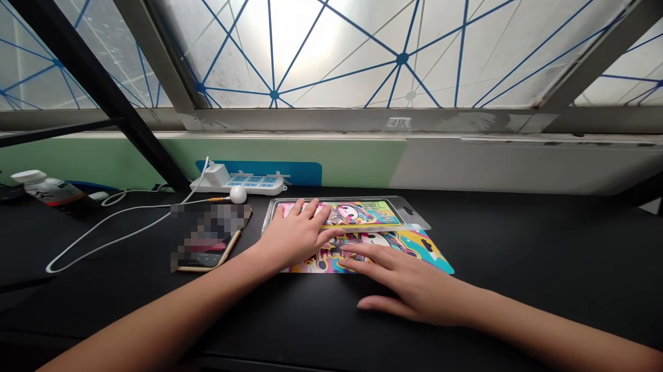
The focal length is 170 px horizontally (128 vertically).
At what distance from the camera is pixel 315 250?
0.844 ft

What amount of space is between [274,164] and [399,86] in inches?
14.32

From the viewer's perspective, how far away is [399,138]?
40.0 centimetres

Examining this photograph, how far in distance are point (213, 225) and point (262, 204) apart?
261 mm

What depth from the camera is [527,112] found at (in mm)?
443

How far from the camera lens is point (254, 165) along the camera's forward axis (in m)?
0.445

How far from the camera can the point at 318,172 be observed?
0.471m

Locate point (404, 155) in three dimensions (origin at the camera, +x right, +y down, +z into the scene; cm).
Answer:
(16.6, -9.5, 42.8)

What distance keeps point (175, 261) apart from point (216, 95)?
45.6 centimetres

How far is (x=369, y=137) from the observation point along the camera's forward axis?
409mm

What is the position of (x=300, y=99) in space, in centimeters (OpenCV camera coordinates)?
(-7.4, -26.8, 39.3)

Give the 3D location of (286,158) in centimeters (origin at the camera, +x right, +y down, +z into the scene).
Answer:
(-11.7, -9.7, 43.7)

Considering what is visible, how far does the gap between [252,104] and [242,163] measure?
7.62 inches

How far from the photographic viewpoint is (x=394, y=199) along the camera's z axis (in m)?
0.393

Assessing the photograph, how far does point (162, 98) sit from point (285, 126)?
0.345 m

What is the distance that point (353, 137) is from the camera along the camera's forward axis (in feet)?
1.319

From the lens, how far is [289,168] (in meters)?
0.461
